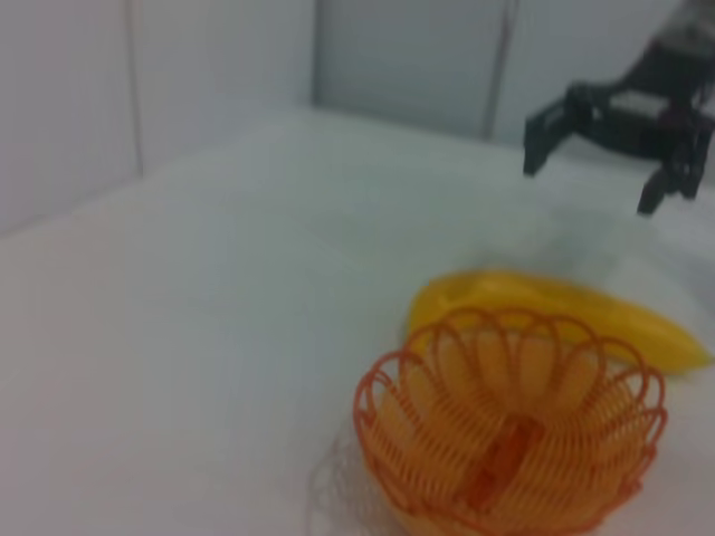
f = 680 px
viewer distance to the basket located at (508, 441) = 13.3in
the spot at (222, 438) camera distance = 13.6in
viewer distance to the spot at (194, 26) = 26.8in
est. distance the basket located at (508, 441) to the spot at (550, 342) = 2.9in
